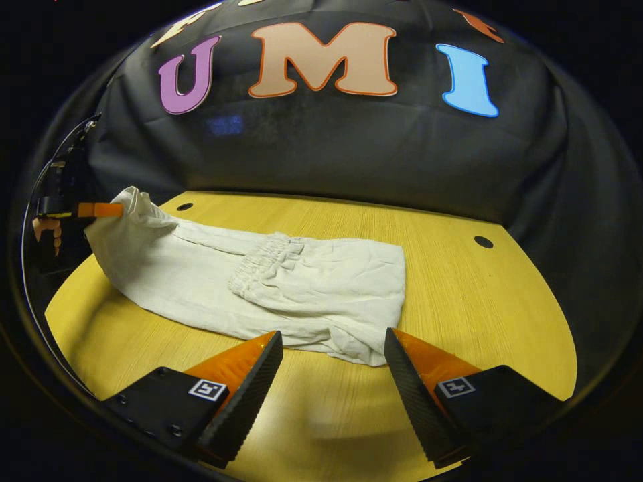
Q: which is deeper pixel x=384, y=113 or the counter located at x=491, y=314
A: pixel x=384, y=113
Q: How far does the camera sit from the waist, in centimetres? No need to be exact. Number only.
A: 31
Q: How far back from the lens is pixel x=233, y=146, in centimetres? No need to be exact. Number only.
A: 54
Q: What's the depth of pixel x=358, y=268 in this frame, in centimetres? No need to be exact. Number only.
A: 31
